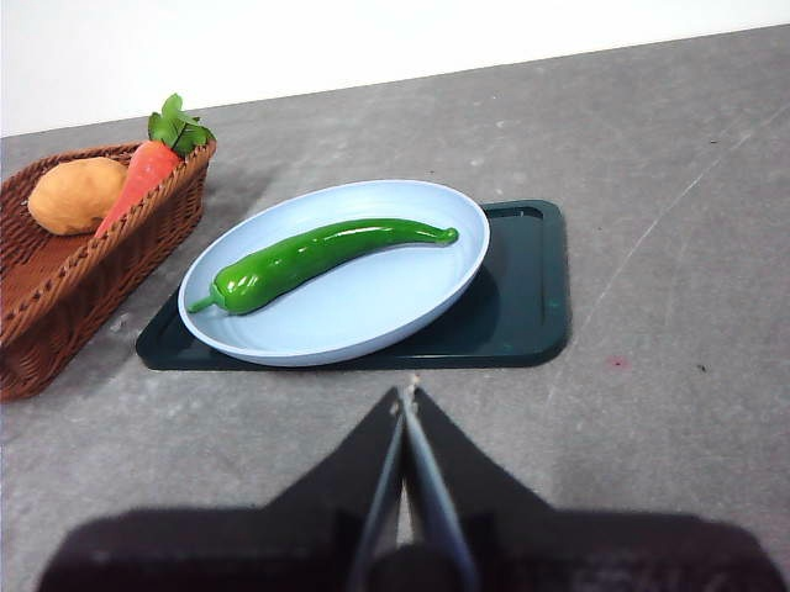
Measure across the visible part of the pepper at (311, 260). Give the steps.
Physical size ≈ 14.4 cm
Edges: (209, 295), (420, 223)
Apparent size = √((420 − 209)² + (295 − 223)²) = 223 px
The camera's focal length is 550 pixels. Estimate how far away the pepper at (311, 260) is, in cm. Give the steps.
Depth = focal length × physical size ÷ apparent size = 550 × 14.4 ÷ 223 = 35.5 cm
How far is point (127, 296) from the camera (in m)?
0.412
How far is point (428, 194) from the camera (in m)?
0.399
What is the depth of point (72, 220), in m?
0.462
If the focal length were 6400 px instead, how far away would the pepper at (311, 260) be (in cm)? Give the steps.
Depth = focal length × physical size ÷ apparent size = 6400 × 14.4 ÷ 223 = 413.3 cm
